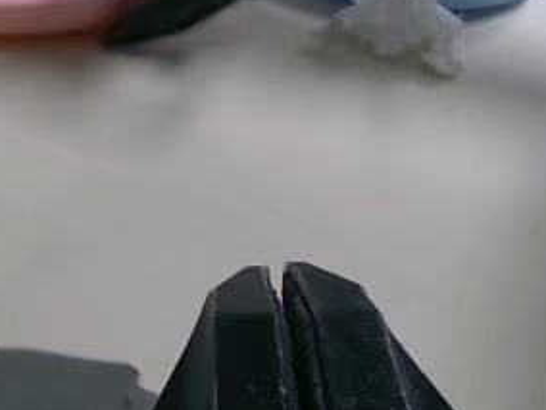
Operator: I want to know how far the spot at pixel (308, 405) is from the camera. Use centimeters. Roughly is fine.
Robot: about 7 cm
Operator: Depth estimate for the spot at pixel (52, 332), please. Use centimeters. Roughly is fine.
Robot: about 22 cm
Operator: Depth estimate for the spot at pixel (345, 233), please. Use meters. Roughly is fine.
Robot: about 0.28 m
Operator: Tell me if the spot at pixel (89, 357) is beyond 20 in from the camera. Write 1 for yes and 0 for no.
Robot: 0
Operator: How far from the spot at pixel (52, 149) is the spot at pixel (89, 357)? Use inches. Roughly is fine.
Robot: about 4 in
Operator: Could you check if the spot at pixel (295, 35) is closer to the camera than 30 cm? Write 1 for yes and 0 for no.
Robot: 0
